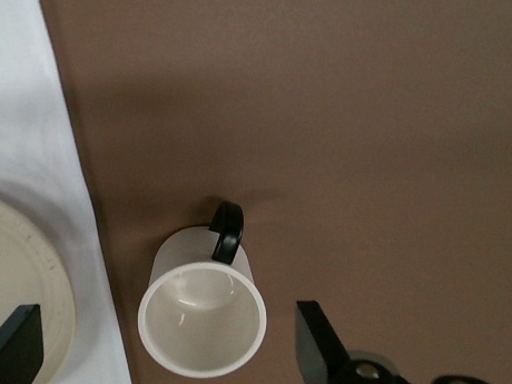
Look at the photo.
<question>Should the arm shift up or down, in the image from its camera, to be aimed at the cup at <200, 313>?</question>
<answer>The answer is down.</answer>
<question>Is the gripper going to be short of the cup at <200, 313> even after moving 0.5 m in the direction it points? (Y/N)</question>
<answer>N.</answer>
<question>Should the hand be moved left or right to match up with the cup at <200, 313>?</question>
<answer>I'm going with right.</answer>
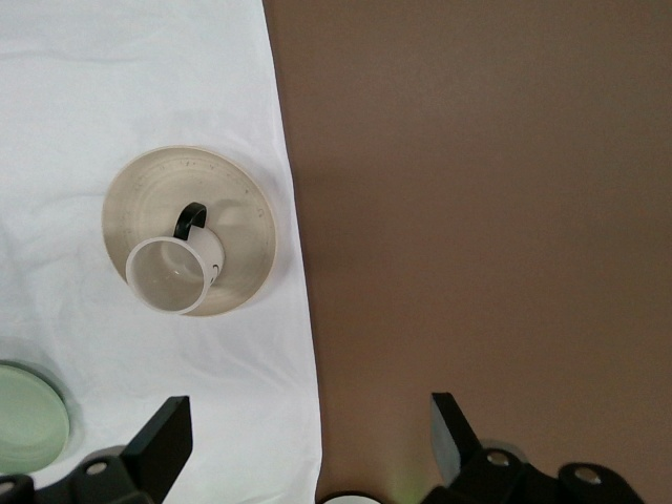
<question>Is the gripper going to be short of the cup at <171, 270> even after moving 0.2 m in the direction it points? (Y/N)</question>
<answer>Y.</answer>
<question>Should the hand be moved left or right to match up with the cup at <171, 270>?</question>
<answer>I'm going with left.</answer>
